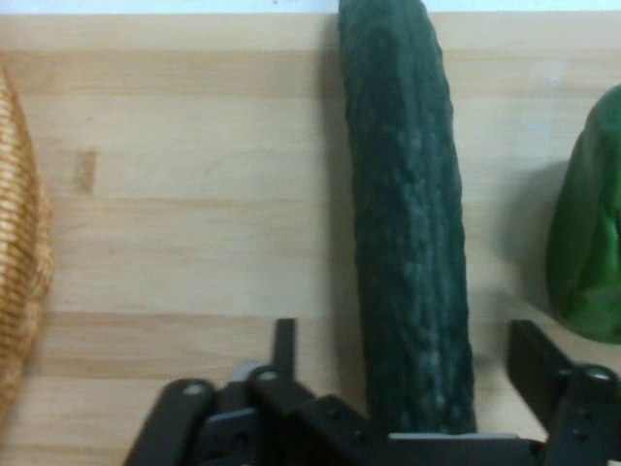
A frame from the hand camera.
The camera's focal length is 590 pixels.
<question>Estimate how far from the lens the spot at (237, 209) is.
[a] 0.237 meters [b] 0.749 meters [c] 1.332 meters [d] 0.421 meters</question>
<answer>a</answer>
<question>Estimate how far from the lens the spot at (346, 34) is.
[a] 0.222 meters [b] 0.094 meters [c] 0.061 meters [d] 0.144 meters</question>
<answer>a</answer>
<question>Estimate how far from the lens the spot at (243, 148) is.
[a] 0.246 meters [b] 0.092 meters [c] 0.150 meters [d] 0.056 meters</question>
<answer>a</answer>
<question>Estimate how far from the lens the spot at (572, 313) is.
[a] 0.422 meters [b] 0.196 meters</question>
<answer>b</answer>
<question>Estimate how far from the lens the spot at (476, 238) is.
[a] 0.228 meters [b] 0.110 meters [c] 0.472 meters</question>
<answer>a</answer>
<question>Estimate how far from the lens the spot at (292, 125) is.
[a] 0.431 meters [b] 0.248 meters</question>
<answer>b</answer>
